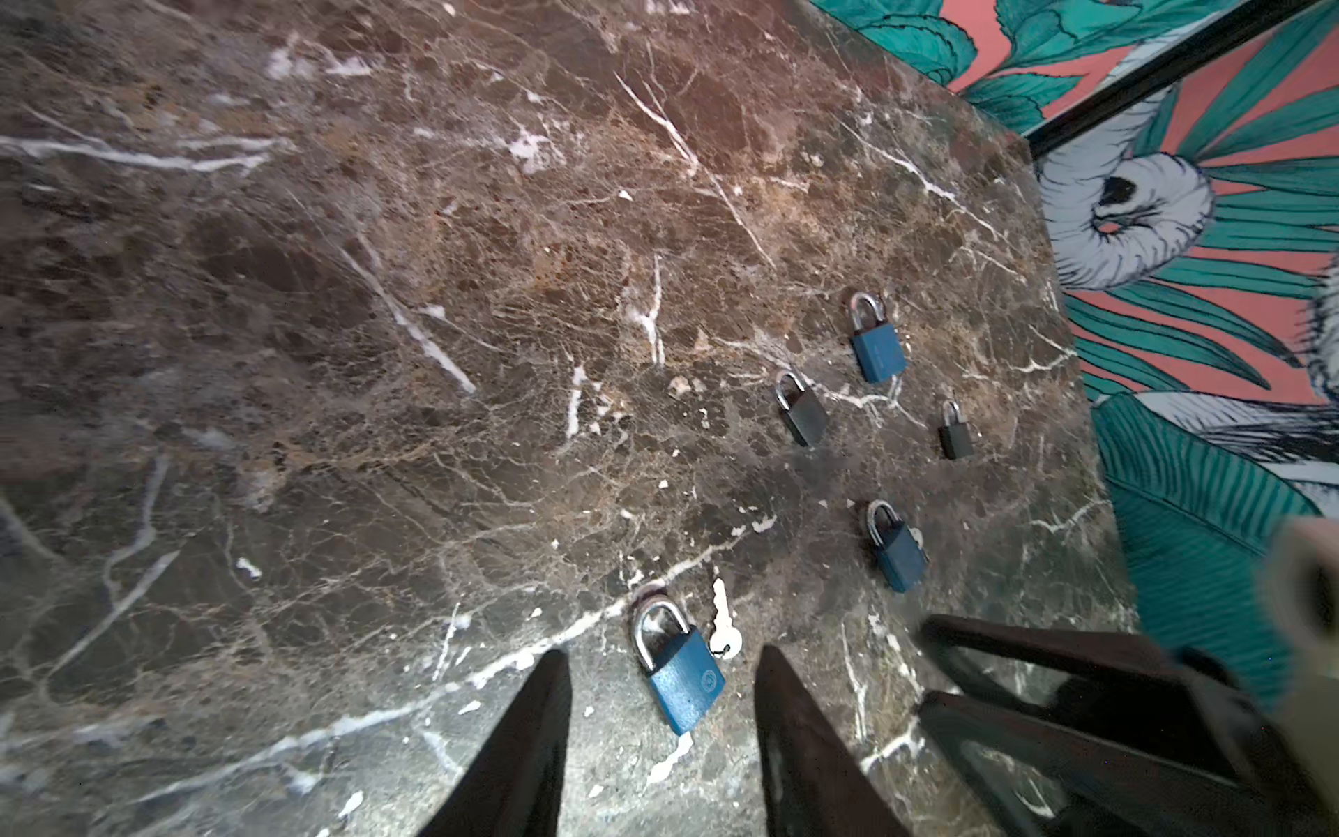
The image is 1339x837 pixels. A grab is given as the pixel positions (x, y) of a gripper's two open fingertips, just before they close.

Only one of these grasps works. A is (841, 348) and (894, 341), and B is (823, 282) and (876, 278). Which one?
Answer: A

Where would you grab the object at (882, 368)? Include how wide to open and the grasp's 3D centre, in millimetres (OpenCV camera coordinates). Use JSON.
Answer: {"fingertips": [[857, 289], [875, 392]], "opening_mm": 84, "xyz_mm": [177, -50, 394]}

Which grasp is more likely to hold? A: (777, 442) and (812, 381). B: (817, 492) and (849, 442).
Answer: A

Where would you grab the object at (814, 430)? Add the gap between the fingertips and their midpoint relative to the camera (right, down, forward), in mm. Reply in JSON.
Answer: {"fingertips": [[774, 431], [811, 384]], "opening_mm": 54, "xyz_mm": [100, 2, 340]}

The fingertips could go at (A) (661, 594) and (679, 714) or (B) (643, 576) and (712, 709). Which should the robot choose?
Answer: B

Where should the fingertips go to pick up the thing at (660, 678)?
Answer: [[628, 693], [706, 617]]

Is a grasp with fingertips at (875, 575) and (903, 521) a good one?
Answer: Yes

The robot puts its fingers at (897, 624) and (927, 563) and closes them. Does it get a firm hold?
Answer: No

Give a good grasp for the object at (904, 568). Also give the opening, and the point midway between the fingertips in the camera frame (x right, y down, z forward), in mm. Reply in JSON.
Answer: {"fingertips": [[861, 575], [913, 522]], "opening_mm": 76, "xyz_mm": [178, 103, 358]}

